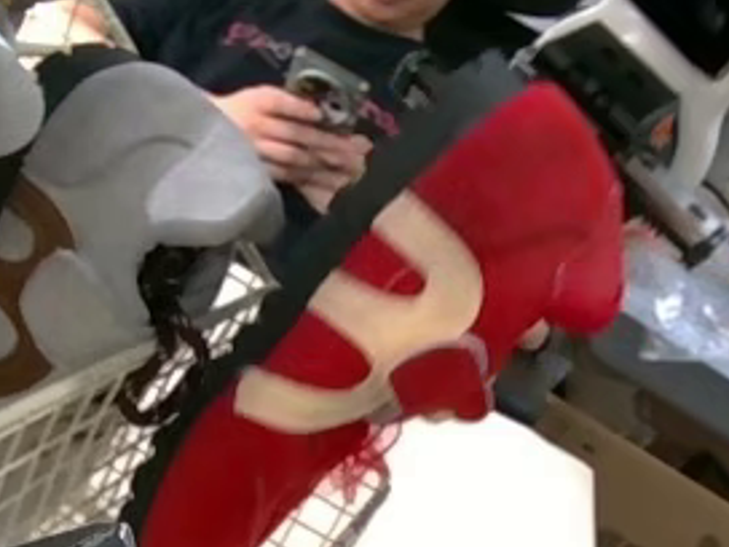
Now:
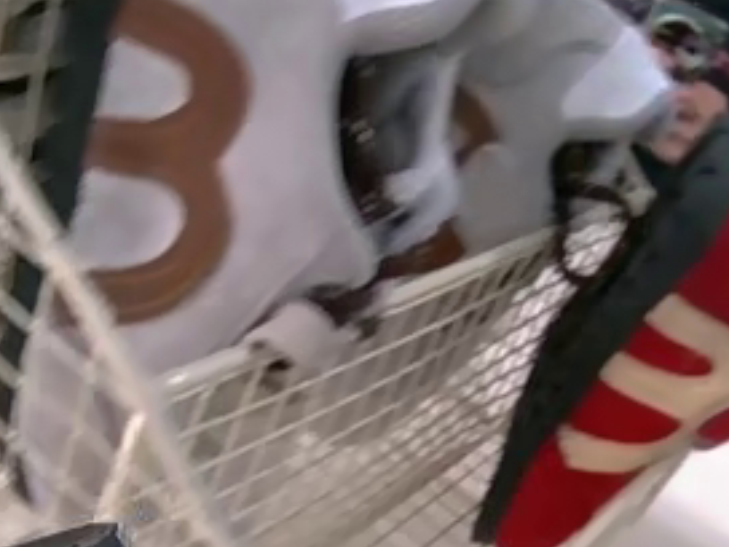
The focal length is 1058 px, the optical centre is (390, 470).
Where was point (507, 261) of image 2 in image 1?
[77, 382]
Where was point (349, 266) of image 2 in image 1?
out of view
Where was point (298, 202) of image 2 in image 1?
out of view
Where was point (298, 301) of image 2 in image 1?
out of view
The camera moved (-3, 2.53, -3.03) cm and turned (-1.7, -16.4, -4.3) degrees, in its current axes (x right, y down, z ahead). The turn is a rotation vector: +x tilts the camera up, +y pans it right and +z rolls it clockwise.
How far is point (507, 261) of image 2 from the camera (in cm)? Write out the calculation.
Match in image 1: (77, 382)
Lens distortion: small
Corrected for the turn = (77, 382) rotated by (1.7, 16.4, 4.3) degrees = (396, 343)
Shift in x = 396 − 507 = -111 px
Pixels from centre = 396 − 390 = 6 px
Depth = (focal length × move right − pixels from centre × move ahead) ÷ shift = (1058 × (-3) − 6 × (-3.03)) ÷ (-111) = (-3174 − (-18.18)) ÷ (-111) = -3155.82 ÷ (-111) = 28.4 cm
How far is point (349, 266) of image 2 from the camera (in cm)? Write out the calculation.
Match in image 1: out of view, so can't triangulate
Depth ≈ 19.6 cm
